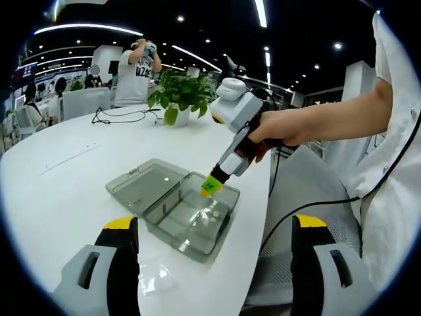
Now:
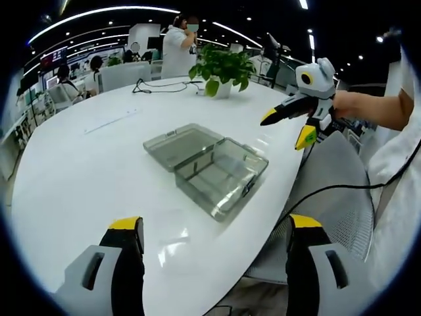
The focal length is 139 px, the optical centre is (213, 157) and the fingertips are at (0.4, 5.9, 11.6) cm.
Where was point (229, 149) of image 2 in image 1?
[197, 184]
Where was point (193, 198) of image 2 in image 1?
[168, 243]
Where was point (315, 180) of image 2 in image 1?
[288, 199]
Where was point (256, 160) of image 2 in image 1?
[227, 192]
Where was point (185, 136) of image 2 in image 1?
[148, 173]
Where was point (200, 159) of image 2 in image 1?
[168, 200]
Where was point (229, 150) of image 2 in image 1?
[196, 185]
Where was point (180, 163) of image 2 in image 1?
[149, 207]
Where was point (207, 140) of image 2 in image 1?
[172, 176]
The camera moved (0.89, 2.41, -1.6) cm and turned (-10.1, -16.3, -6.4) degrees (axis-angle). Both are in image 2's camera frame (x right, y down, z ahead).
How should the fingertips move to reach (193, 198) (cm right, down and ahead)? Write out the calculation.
Match in image 1: (168, 243)
Lens distortion: too large to triangulate
Depth by eye ≈ 22.9 cm
Right of the camera ≈ -3.5 cm
Down from the camera ≈ 7.0 cm
Offset = (right, down, depth) − fingertips = (-3.5, 7.0, 22.9) − (0.4, 5.9, 11.6) = (-3.9, 1.1, 11.3) cm
Is that point where the fingertips would close? no
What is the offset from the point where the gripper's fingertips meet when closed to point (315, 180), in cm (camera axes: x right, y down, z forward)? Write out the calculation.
Match in image 1: (288, 199)
Lens distortion: too large to triangulate
Depth by eye ≈ 25.1 cm
Right of the camera ≈ 23.3 cm
Down from the camera ≈ 5.2 cm
Offset = (right, down, depth) − fingertips = (23.3, 5.2, 25.1) − (0.4, 5.9, 11.6) = (22.9, -0.7, 13.5) cm
Is that point where the fingertips would close? no
